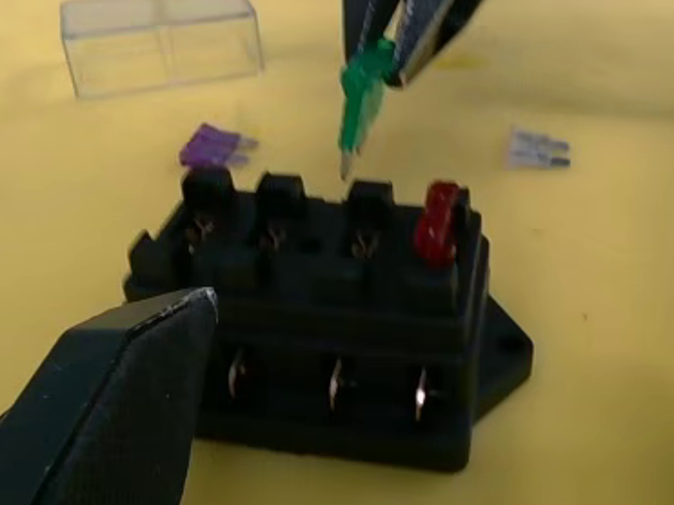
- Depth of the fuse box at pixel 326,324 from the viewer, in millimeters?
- 123 mm
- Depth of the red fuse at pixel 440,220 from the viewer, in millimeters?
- 124 mm
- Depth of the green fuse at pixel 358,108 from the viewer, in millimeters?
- 116 mm
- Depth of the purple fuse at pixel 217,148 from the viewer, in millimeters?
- 215 mm
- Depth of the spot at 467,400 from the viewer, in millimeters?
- 123 mm
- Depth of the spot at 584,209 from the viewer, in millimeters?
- 178 mm
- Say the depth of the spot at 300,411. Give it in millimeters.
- 127 mm
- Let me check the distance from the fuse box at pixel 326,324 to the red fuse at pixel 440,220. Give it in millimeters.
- 27 mm
